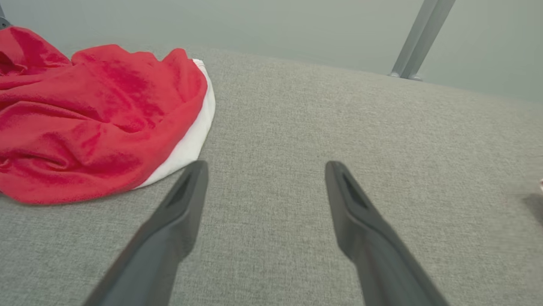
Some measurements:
<question>What is the distance between the camera and the spot at pixel x=388, y=105? Answer in millimetres. Digits only.</question>
<answer>350</answer>
<question>How far into the scene is the spot at pixel x=404, y=134, counting from the camera? Answer in millimetres. Digits only.</question>
<answer>307</answer>
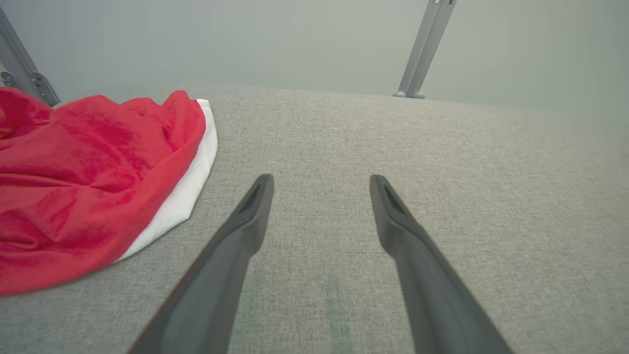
<question>What is the distance between the camera and the spot at pixel x=185, y=240? Answer in millimetres. Digits only.</question>
<answer>162</answer>
<question>How far into the scene is the spot at pixel x=97, y=112, counting from the camera? Answer in millimetres. Digits only.</question>
<answer>193</answer>
